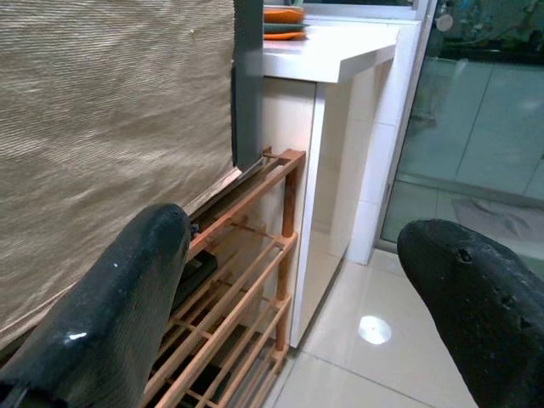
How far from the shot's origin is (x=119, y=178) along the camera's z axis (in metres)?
0.260

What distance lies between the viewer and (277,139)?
602 millimetres

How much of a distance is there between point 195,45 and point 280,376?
821mm

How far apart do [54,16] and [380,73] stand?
0.855 m

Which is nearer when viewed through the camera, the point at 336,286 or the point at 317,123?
the point at 317,123

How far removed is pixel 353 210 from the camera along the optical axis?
103.4 centimetres

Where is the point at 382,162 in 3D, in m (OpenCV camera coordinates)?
(0.326, -0.108, 1.007)

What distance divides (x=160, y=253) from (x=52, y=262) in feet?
0.663

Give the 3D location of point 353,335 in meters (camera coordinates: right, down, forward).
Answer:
(0.225, 0.383, 0.951)

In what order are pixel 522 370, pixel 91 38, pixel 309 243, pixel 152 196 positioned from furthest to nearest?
pixel 309 243 > pixel 152 196 > pixel 91 38 > pixel 522 370

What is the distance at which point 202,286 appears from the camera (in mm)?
555

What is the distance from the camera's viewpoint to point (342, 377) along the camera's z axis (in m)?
0.868

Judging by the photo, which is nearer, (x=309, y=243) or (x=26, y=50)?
(x=26, y=50)

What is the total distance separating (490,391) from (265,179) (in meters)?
0.459

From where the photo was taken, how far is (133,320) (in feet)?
0.209

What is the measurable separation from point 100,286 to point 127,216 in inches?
9.17

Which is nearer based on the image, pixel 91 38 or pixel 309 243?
pixel 91 38

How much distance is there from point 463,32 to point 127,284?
1.272 metres

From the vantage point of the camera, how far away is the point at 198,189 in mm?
356

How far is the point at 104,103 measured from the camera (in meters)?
0.235

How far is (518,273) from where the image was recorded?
0.065 m

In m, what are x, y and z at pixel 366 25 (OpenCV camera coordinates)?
(0.254, -0.471, 0.918)

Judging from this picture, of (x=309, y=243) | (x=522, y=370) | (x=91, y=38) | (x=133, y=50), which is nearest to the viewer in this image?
(x=522, y=370)
